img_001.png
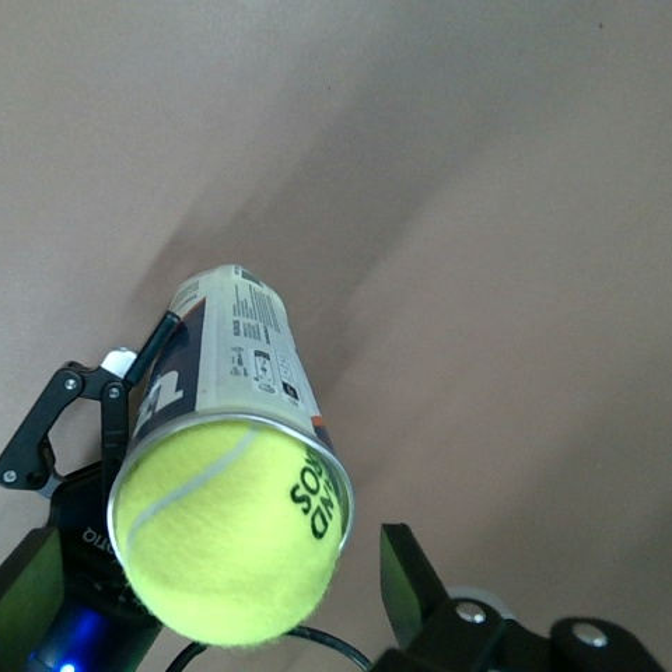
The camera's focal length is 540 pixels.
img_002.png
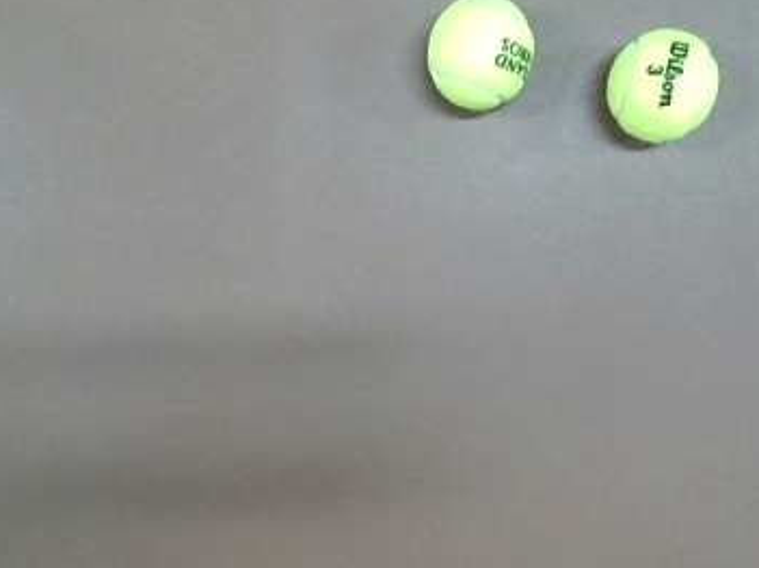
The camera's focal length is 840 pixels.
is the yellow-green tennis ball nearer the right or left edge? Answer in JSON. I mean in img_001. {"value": "left"}
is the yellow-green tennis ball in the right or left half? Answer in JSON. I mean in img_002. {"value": "right"}
